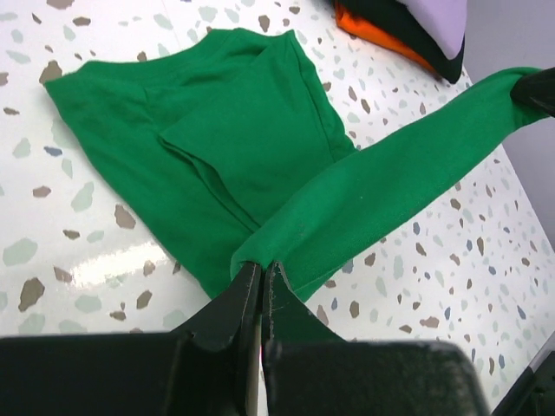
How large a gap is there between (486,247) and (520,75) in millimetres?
320

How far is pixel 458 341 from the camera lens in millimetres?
385

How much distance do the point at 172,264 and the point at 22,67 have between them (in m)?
0.183

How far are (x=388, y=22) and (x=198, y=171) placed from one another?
13.45 inches

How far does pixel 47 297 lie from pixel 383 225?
0.699 ft

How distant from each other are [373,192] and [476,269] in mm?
351

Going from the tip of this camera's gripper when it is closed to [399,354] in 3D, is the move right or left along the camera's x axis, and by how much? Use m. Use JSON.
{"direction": "right", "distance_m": 0.019}

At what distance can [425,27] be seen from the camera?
1.451 feet

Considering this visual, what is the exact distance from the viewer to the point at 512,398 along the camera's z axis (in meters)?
0.399

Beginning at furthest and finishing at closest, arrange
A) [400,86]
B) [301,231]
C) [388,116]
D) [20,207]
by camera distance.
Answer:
[400,86], [388,116], [20,207], [301,231]

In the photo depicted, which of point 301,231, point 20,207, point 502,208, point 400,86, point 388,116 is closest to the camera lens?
point 301,231

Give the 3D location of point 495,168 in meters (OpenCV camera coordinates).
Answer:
(0.341, -0.068, 0.537)

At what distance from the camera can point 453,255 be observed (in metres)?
0.424

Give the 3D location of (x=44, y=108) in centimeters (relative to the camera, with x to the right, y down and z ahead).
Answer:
(-17.6, -7.5, 24.6)

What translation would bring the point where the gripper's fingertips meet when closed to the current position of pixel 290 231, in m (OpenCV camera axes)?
(0.012, -0.015, 0.005)

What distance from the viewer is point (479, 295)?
0.426 m

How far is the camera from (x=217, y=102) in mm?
306

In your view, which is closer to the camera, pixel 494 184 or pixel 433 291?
pixel 433 291

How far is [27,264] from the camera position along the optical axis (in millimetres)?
215

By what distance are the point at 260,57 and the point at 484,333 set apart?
1.355ft

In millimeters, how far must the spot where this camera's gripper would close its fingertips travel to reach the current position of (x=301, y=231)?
23

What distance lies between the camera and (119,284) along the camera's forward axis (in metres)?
0.237

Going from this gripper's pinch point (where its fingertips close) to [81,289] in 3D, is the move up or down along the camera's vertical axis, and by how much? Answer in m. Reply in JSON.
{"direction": "down", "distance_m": 0.028}

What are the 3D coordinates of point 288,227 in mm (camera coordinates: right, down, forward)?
(2, 8, 155)

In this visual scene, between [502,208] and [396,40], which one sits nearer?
[396,40]

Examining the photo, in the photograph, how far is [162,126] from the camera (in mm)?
278
